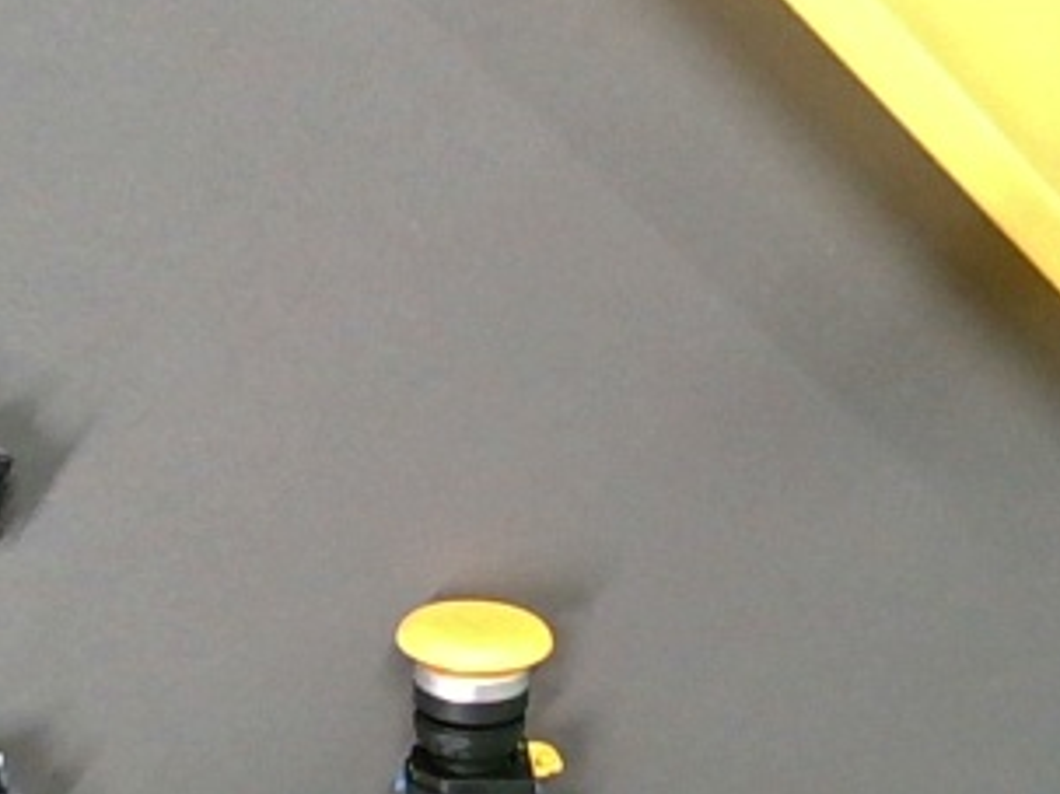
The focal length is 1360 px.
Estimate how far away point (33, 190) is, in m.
0.332
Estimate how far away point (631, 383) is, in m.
0.351
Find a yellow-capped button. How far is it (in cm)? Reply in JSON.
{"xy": [463, 638], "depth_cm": 33.4}
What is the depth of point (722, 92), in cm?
34.0
